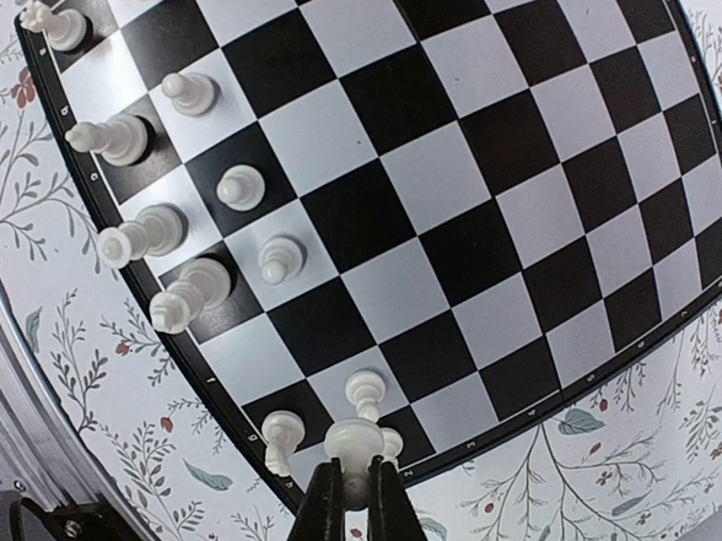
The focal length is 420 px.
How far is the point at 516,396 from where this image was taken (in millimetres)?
172

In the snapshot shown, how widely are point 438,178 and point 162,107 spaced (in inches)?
4.11

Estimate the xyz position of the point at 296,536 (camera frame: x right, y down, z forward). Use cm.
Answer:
(-1.1, 4.7, 6.2)

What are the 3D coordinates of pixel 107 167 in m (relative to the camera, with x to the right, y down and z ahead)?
(-0.097, -0.039, 0.136)

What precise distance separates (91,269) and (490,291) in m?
0.172

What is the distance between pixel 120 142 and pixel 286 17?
0.073m

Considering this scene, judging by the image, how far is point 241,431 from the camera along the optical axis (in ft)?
0.548

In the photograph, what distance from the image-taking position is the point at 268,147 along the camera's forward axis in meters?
0.140

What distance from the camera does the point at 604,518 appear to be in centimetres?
22.4

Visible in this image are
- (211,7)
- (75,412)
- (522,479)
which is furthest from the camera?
(522,479)

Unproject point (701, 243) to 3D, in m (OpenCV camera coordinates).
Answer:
(0.170, -0.013, 0.161)

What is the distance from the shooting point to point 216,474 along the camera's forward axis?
19.2 centimetres

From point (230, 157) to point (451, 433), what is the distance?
0.478 feet

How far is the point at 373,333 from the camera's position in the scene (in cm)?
15.9

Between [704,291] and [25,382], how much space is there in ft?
1.203

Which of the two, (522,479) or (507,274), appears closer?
(507,274)

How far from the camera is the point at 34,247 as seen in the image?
0.158m

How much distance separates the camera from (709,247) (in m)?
0.161

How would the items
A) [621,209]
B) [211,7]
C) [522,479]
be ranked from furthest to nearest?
1. [522,479]
2. [621,209]
3. [211,7]

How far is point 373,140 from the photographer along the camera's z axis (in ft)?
0.464

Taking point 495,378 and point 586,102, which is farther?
point 495,378

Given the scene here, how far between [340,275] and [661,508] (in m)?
0.313

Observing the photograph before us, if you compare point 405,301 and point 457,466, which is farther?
point 457,466
